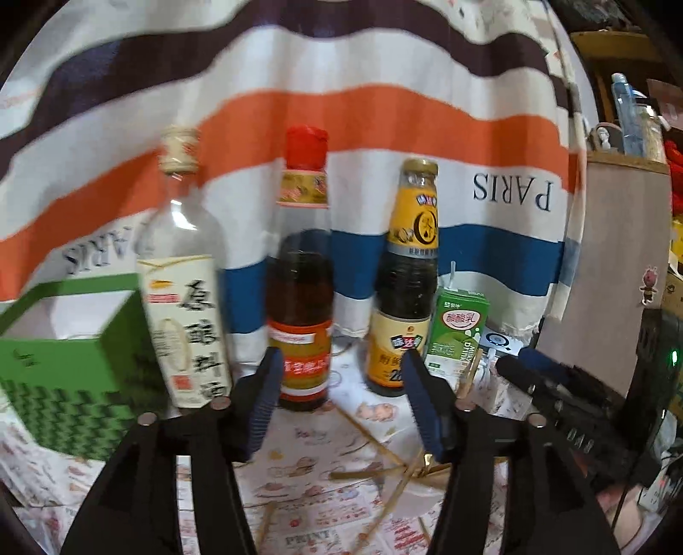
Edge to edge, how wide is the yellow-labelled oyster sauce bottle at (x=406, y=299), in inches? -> 2.3 in.
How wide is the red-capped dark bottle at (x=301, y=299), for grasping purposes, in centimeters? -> 5.4 cm.
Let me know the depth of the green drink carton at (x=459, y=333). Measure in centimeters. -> 29.3 cm.
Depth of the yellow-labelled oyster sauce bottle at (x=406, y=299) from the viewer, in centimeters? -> 23.3 cm.
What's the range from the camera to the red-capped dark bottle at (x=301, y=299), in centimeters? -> 20.8 cm.
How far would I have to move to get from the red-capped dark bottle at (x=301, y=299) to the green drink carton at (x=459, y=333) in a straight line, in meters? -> 0.202 m.
